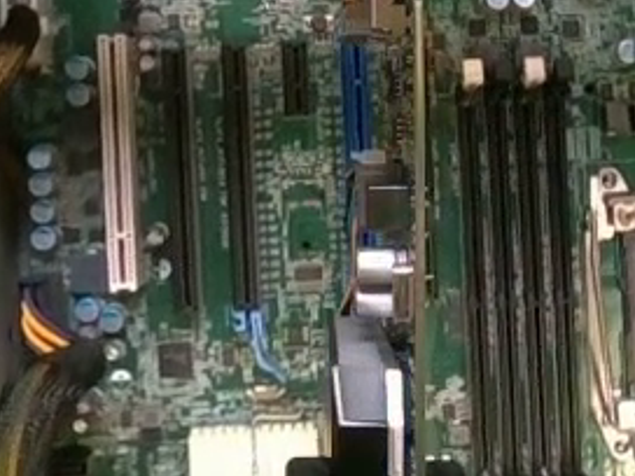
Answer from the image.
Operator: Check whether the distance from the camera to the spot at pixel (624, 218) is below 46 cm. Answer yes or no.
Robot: yes
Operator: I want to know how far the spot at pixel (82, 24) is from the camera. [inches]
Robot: 12.3 in
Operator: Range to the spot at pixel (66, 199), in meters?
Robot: 0.316 m
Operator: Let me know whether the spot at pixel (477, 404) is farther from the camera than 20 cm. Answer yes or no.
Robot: yes
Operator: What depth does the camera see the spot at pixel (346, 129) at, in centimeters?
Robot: 31.2 cm
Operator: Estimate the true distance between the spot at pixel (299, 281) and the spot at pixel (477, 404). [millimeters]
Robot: 74 mm
